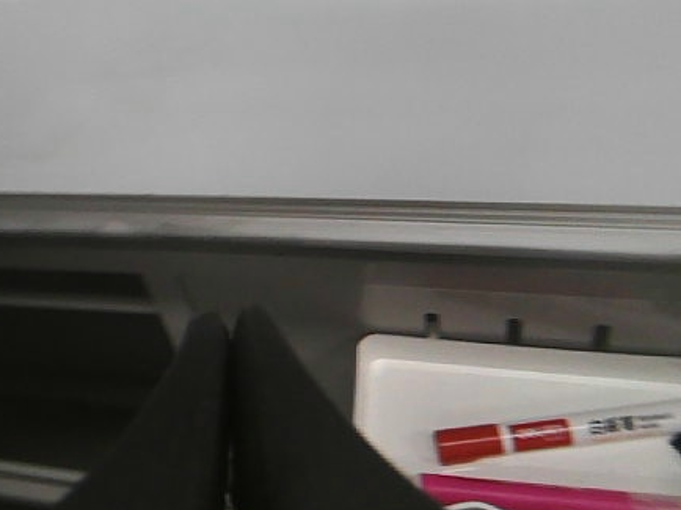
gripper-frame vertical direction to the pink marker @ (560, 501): down
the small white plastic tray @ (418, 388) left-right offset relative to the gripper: 4 in right
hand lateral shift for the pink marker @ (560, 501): 6 in right
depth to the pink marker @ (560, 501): 14 in
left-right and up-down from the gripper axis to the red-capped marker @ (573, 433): 7 in right, 7 in down
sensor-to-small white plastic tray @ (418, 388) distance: 16 in
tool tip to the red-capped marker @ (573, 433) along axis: 8 in
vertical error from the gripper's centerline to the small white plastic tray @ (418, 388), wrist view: 7 in down
